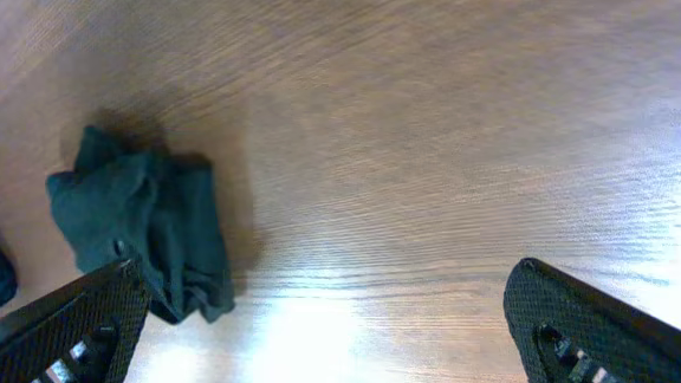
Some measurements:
Question: What depth would a depth sensor at the camera report for the spot at pixel 47,128? Answer in centimetres. Answer in JSON.
Answer: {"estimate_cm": 38.0}

Question: please estimate depth for the spot at pixel 312,192
Answer in centimetres. Answer in JSON.
Answer: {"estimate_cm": 27.3}

Question: Distance of the spot at pixel 410,272 relative to the spot at pixel 574,138? Answer in centimetres. Answer in JSON.
Answer: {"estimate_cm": 12.8}

Question: Next, the distance between the spot at pixel 312,192 and the spot at pixel 428,213. Answer in centimetres. Answer in JSON.
Answer: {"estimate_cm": 8.2}

Question: So how far is the spot at pixel 679,303 from the spot at pixel 47,128? Answer in centimetres. Answer in JSON.
Answer: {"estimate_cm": 52.3}

